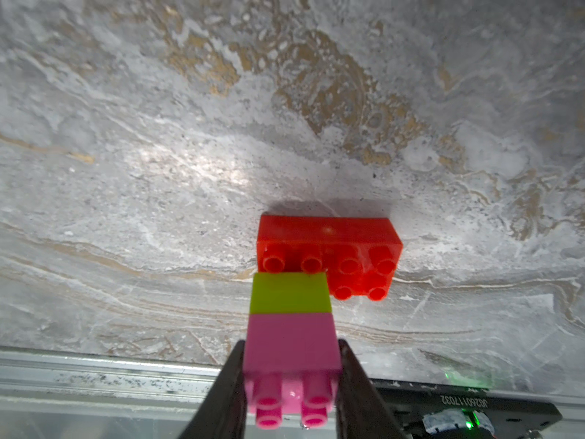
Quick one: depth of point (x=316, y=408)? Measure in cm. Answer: approx. 7.9 centimeters
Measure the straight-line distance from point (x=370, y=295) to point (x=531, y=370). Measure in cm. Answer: approx. 19.5 centimeters
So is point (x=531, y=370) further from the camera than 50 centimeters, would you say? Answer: no
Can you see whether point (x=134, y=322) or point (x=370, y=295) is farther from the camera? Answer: point (x=134, y=322)
